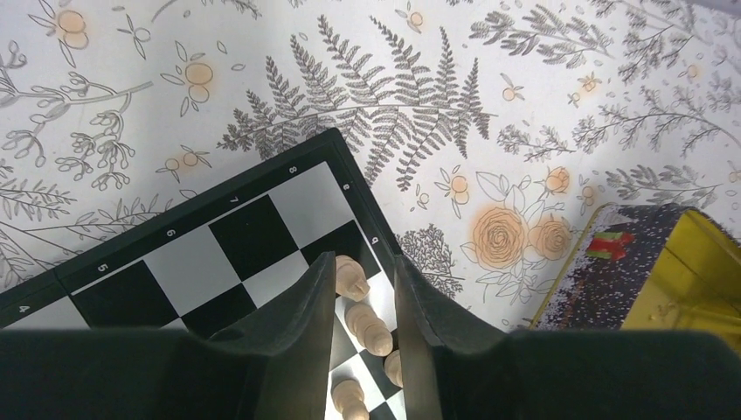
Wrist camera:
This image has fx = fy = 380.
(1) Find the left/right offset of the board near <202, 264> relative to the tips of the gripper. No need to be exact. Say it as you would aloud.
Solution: three inches left
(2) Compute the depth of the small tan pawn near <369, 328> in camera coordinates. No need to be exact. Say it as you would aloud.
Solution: seven inches
